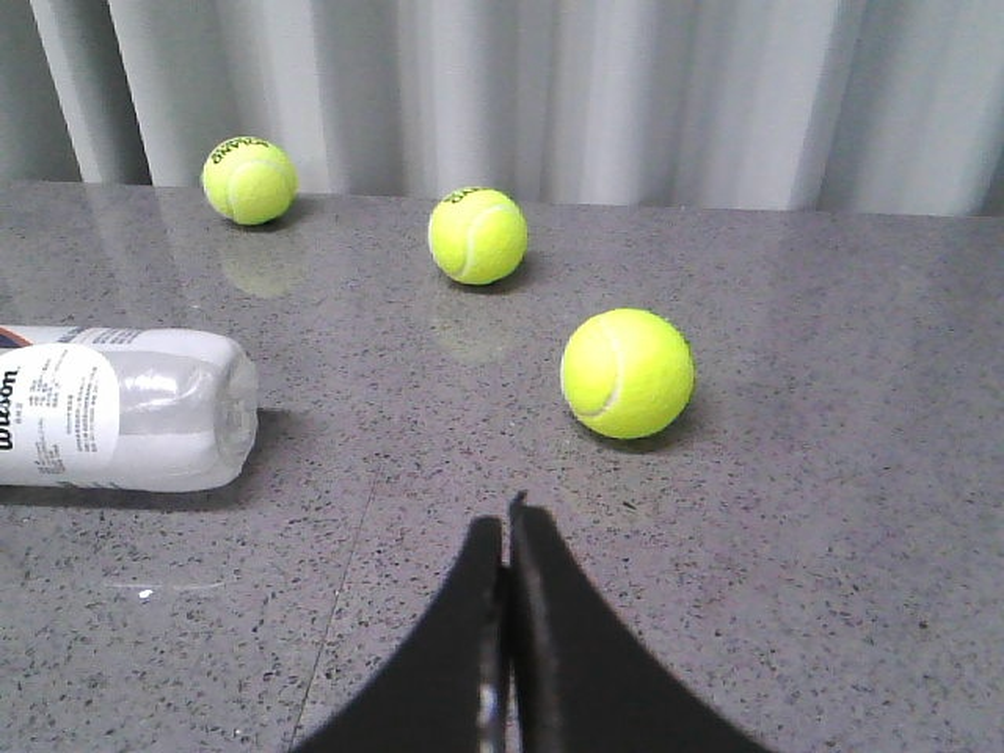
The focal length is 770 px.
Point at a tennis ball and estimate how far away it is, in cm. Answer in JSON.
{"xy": [625, 361], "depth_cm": 36.8}
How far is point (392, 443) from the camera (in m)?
0.40
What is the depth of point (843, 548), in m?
0.34
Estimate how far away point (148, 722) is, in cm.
27.2
